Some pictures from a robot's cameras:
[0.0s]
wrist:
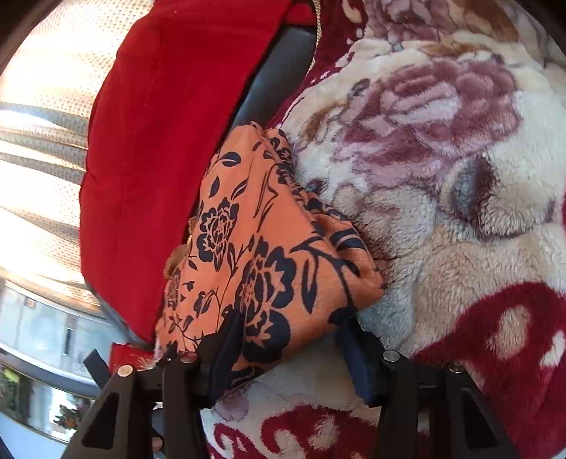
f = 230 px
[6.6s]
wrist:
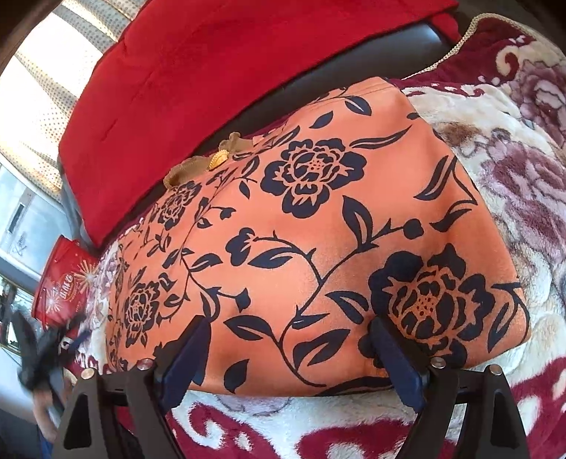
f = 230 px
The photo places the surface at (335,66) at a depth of 287 mm.
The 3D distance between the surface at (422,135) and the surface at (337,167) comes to 66 mm.
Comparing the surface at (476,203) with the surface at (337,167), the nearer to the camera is the surface at (476,203).
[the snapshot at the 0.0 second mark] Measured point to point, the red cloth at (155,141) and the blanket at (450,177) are 511 mm apart.
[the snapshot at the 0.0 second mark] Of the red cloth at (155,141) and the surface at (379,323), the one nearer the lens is the surface at (379,323).
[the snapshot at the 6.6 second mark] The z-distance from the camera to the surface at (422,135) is 122 mm.
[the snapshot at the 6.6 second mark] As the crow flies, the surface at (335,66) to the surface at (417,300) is 356 mm.
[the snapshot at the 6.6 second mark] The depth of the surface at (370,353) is 90 mm.
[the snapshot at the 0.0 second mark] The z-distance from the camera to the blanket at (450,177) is 85 mm.
